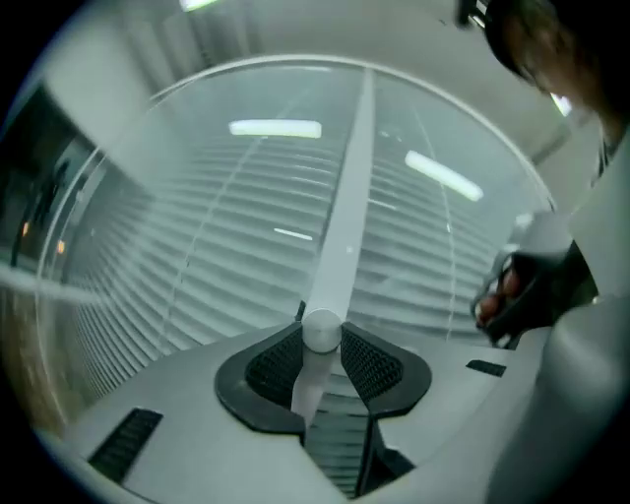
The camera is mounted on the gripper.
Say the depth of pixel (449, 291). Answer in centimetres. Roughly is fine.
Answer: 17 centimetres
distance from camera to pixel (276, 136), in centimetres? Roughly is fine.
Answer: 25 centimetres
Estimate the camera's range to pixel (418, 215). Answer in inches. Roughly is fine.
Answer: 8 inches
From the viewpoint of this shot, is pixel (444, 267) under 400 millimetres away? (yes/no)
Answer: yes
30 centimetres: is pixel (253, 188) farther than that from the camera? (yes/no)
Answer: no
